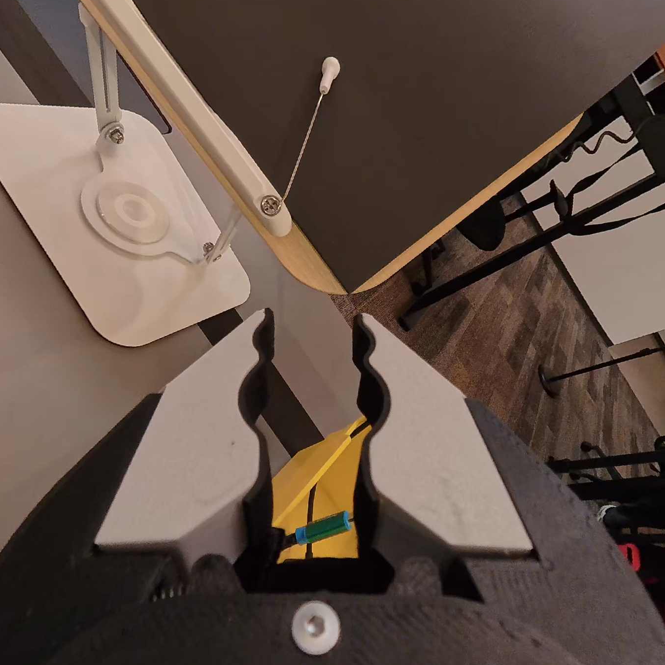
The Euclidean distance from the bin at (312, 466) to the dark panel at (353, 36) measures 0.28 metres.
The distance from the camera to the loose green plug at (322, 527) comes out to 0.23 metres.
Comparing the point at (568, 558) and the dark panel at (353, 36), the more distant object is the dark panel at (353, 36).
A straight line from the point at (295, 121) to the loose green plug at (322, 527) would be 0.24 metres long.
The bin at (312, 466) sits 0.30 metres from the camera.
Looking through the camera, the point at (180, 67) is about 0.23 metres away.
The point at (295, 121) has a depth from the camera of 0.24 metres.
